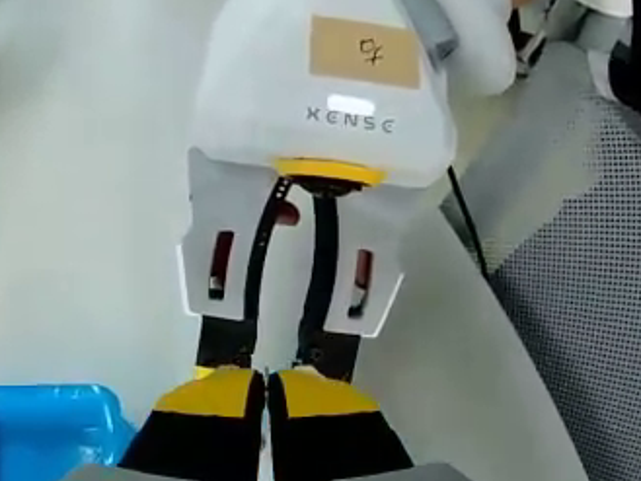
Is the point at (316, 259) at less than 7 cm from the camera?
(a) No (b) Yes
(a)
